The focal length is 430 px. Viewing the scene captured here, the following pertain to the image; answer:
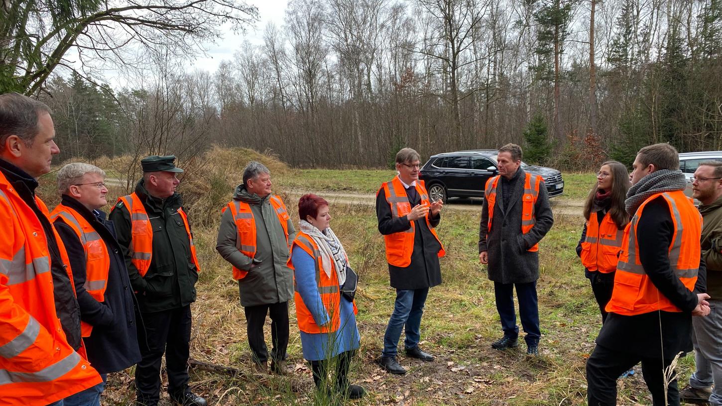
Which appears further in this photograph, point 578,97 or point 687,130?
point 578,97

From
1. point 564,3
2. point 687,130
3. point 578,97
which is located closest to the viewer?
point 687,130

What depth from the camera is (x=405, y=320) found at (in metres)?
3.89

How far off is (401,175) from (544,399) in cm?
219

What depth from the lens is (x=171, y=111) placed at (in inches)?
298

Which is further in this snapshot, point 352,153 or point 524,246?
point 352,153

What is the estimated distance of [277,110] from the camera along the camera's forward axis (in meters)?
36.2

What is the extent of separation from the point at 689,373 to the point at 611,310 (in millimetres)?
2049

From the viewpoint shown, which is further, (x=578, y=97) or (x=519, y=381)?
(x=578, y=97)

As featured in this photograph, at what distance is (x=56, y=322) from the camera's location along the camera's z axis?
1685 millimetres

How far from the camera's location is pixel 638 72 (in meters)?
22.5

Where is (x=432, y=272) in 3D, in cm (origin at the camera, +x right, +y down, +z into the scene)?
(65, 64, 392)

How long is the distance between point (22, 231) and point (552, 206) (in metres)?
12.5

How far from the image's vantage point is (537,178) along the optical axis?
417 centimetres

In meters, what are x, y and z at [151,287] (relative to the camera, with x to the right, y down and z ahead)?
(-1.50, 0.61, 3.06)

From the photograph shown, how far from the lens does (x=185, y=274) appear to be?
10.6ft

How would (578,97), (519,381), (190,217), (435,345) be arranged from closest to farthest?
(519,381) → (435,345) → (190,217) → (578,97)

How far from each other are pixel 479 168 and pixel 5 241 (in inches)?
514

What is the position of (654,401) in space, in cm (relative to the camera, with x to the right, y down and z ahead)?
(191, 129, 279)

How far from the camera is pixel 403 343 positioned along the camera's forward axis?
4609 millimetres

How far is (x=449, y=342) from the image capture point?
4602 mm

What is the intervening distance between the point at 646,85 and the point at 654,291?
66.5 feet

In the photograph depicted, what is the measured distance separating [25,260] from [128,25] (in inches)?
324
